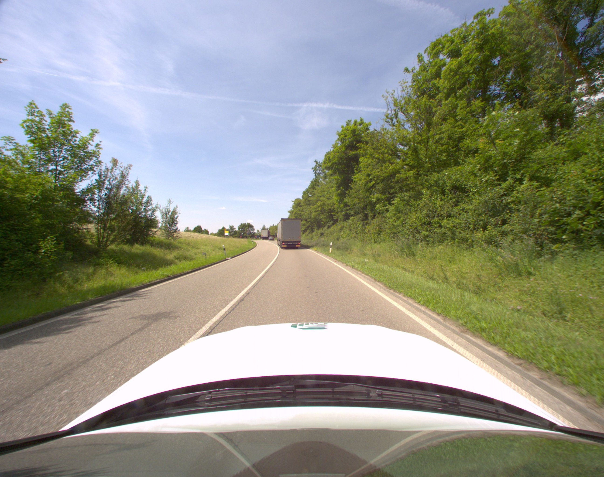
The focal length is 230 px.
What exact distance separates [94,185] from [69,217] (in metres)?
2.16

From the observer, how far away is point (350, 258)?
13736mm

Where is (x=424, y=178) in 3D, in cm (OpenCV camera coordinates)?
(598, -295, 1143)

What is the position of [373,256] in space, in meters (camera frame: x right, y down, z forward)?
(4.01, 1.16, 13.50)

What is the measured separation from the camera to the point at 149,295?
652 cm

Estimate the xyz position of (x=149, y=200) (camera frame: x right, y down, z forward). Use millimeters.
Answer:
(-11396, -2623, 16450)

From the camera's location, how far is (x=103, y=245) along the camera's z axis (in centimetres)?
1217

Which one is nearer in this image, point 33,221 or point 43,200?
point 33,221

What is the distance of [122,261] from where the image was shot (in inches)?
450

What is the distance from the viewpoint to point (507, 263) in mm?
5257

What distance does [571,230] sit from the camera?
511cm

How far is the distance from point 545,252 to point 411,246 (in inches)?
195

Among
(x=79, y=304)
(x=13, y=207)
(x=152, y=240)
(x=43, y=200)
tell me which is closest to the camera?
(x=79, y=304)

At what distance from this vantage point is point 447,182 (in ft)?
34.8

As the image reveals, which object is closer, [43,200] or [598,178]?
[598,178]

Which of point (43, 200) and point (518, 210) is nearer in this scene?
point (518, 210)

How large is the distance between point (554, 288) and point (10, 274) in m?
13.9

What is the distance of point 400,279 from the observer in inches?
272

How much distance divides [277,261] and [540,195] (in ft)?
39.6

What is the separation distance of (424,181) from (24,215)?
56.1 feet

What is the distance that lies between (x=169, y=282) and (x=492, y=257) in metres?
10.3

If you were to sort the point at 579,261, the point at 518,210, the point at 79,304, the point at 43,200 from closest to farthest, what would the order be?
the point at 579,261 < the point at 79,304 < the point at 518,210 < the point at 43,200

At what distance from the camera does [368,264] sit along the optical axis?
10.5m
